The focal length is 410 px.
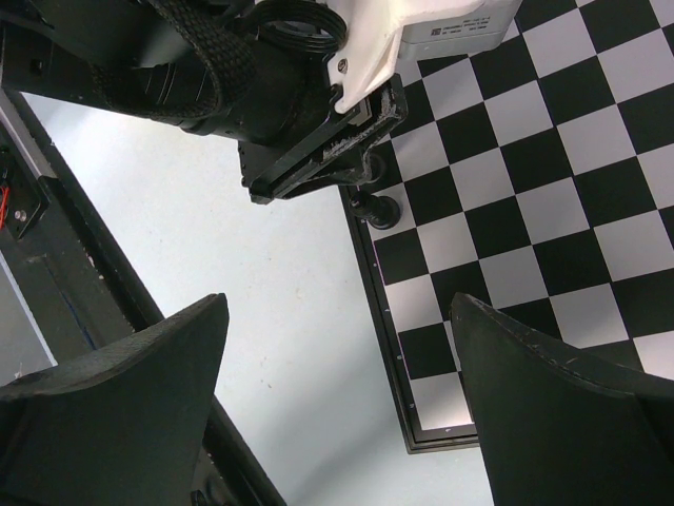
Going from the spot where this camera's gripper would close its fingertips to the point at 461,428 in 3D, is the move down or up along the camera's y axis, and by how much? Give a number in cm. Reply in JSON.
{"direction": "down", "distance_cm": 10.3}

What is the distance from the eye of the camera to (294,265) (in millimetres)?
365

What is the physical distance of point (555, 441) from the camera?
0.077 meters

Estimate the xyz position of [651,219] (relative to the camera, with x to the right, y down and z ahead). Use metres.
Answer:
(0.187, -0.021, 0.245)

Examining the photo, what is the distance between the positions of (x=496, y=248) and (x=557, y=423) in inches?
8.50

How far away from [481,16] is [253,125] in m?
0.098

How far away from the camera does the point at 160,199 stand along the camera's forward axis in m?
0.435

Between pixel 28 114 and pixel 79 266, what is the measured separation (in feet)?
0.783

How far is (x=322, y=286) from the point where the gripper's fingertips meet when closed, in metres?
0.204

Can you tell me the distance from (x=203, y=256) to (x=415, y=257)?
21.8cm

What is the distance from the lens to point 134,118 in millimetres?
456

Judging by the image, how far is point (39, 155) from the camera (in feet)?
1.733

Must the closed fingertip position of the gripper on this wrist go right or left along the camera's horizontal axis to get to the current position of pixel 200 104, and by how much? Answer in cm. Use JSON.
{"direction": "left", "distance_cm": 5.2}

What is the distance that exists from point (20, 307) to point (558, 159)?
615 millimetres

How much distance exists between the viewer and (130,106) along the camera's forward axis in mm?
150

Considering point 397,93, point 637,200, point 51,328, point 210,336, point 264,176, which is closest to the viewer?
point 210,336

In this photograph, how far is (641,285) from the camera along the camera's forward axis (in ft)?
0.805

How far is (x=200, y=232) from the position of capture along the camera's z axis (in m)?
0.411

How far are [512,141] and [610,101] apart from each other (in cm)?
6.1

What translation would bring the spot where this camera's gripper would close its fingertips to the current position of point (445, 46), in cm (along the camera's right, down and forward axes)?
(4.1, -9.6, 0.6)

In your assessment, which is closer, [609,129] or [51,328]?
[609,129]

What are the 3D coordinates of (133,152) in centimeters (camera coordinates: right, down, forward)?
(-23.2, -11.5, 45.6)

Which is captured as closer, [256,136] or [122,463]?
[122,463]

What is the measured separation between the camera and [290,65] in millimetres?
173

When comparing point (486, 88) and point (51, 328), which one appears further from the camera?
point (51, 328)

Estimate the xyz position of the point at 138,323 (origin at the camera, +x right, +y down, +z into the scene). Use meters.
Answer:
(-0.220, 0.073, 0.443)

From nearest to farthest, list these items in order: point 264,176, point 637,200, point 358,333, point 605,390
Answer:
point 605,390, point 264,176, point 637,200, point 358,333
